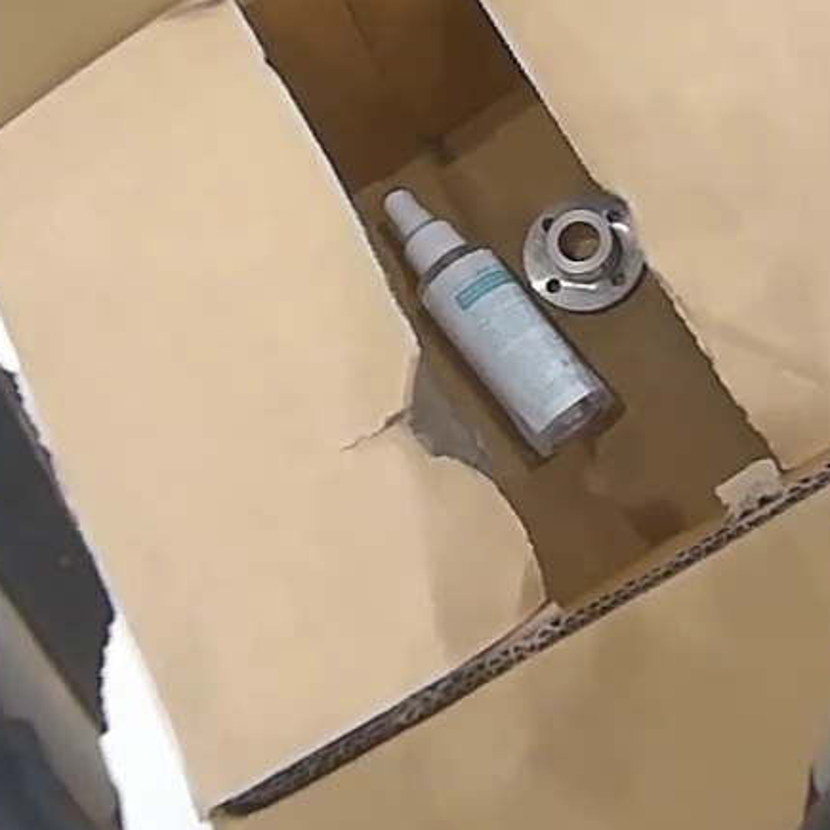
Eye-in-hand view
The true width of the white spray bottle is 1.5 inches.
The distance between the lens and the metal flange is 15.7 inches.
The estimate for the length of the white spray bottle is 5.4 inches.
In camera coordinates, the white spray bottle has a depth of 14.6 inches.
